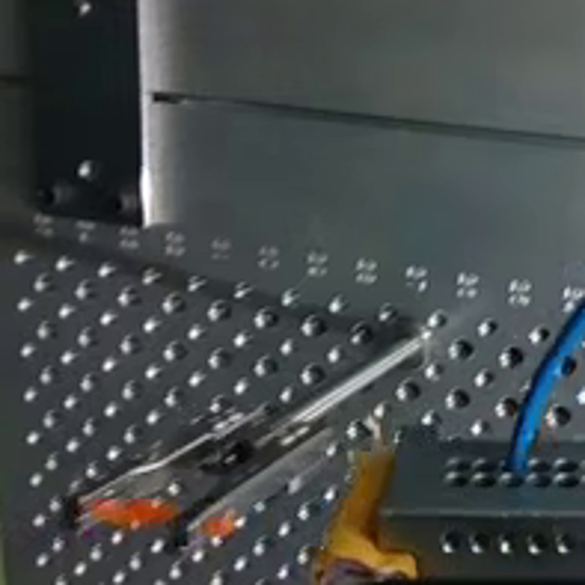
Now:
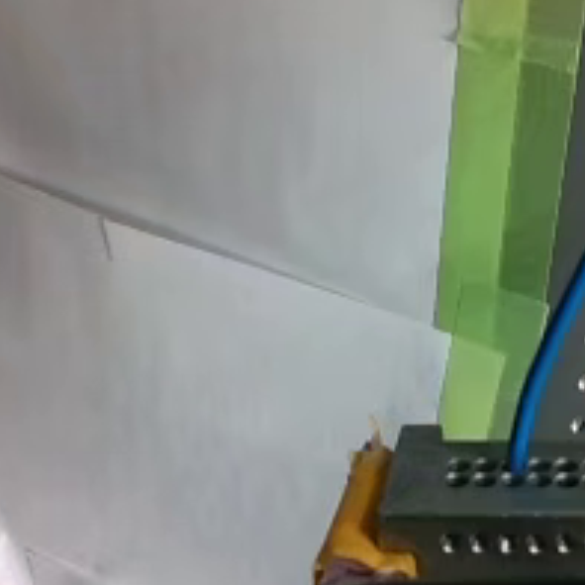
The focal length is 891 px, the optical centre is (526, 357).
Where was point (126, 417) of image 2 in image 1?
out of view
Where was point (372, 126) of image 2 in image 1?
out of view
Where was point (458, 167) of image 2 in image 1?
out of view
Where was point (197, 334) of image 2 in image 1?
out of view
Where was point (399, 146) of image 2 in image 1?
out of view
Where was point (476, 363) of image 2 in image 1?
out of view
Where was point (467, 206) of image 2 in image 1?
out of view
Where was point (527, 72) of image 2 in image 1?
out of view
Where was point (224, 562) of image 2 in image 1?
out of view
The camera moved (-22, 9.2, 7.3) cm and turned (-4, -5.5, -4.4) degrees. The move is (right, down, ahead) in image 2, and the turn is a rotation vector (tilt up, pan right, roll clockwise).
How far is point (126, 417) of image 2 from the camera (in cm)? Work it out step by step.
Same point in image 1: out of view, so can't triangulate
Depth by eye ≈ 49.8 cm
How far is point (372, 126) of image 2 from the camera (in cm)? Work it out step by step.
Same point in image 1: out of view, so can't triangulate
Depth by eye ≈ 38.2 cm
